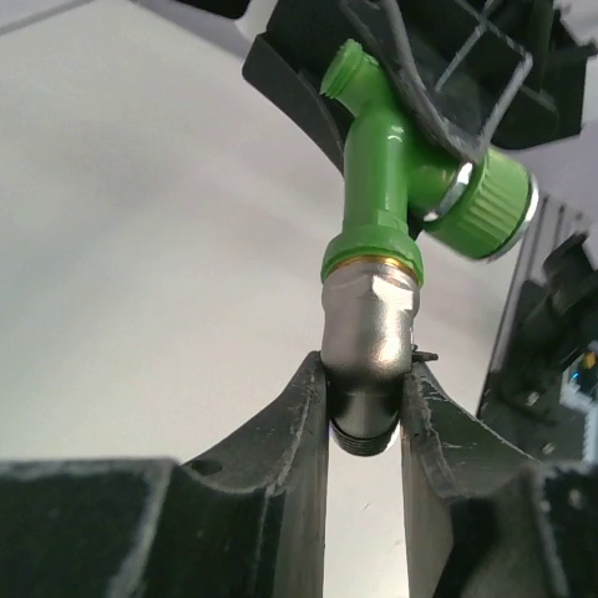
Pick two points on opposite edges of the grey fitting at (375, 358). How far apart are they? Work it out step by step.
True size: about 2.2 cm
Endpoints: (321, 357), (411, 359)
Size in pixels = sqrt((411 - 321)^2 + (359 - 357)^2) = 90 px
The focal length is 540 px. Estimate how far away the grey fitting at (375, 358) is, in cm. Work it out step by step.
Depth = focal length * true size / size in pixels = 540 * 2.2 / 90 = 13.2 cm
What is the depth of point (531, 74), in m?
0.298
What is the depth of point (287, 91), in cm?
23.3
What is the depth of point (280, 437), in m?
0.088
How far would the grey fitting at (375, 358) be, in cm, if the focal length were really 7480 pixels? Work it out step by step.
Depth = focal length * true size / size in pixels = 7480 * 2.2 / 90 = 182.8 cm
